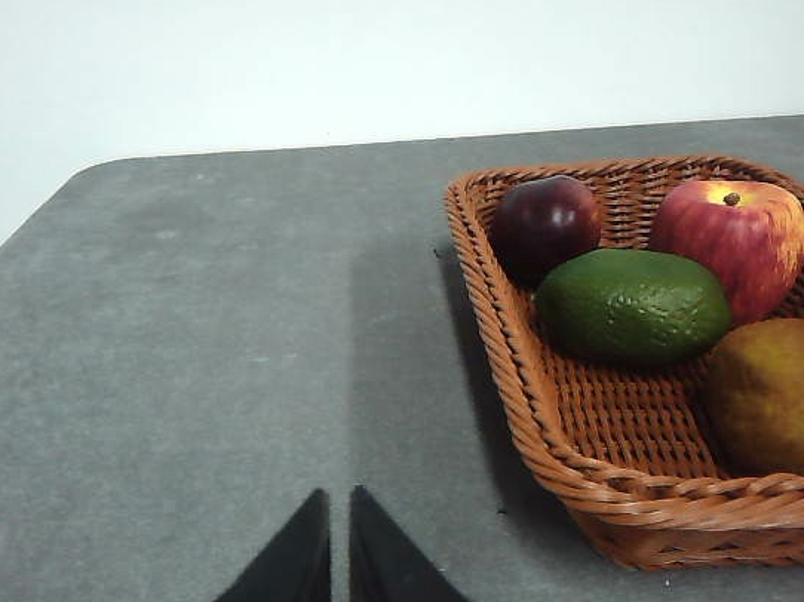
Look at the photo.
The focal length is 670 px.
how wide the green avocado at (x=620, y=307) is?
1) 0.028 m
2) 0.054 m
2
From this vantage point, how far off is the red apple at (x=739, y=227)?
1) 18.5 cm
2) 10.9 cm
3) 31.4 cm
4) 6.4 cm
3
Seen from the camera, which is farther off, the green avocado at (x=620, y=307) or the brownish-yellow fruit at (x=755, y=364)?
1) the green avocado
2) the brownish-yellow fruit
1
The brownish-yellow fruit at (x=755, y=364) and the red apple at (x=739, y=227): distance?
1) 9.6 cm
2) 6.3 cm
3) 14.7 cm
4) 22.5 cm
1
